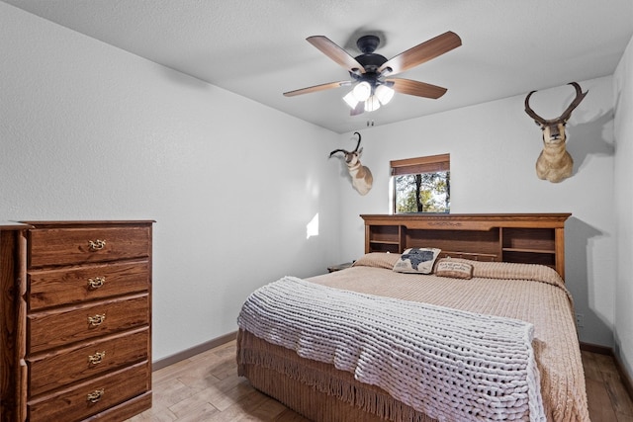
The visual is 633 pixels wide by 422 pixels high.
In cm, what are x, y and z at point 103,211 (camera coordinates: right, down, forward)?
(-163, 0, 233)

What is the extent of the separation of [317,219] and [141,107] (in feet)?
8.40

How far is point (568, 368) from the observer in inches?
49.6

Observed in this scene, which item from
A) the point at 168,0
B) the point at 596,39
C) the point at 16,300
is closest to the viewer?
the point at 16,300

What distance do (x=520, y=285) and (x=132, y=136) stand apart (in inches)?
135

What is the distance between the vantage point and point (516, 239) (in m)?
3.24

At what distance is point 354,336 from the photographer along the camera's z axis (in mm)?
1650

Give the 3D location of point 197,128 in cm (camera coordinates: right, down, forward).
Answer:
(-115, -79, 293)

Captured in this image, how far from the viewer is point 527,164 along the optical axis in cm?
325

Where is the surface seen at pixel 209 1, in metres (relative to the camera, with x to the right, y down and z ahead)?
(-0.66, -1.29, 1.88)

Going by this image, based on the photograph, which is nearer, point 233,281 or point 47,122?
point 47,122

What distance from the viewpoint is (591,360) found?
2.73m

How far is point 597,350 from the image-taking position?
2840 millimetres

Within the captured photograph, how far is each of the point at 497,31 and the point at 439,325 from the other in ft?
6.75

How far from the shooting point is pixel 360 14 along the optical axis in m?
1.96

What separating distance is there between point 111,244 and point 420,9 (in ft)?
8.11

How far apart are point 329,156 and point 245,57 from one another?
7.23 feet

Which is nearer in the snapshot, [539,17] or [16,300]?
[16,300]

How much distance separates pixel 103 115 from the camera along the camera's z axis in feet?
7.64

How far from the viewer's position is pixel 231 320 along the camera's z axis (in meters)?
3.24

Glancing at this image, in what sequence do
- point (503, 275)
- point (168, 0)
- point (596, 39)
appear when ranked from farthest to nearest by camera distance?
point (503, 275) > point (596, 39) > point (168, 0)

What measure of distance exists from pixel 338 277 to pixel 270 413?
4.21ft

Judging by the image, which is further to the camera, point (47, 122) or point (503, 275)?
point (503, 275)
